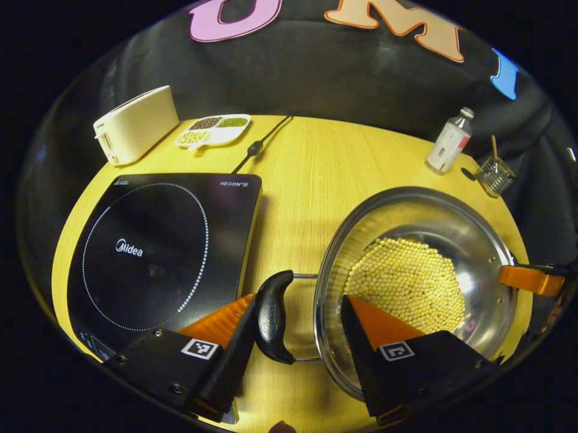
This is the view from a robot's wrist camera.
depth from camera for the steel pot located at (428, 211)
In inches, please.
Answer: 7.1 inches
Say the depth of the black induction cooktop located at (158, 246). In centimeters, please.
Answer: 16.1 centimeters
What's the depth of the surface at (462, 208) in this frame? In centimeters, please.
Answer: 15.8 centimeters
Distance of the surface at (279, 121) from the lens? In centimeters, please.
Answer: 41.1 centimeters
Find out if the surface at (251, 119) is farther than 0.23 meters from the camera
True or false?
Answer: True
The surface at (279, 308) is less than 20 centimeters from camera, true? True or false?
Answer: True
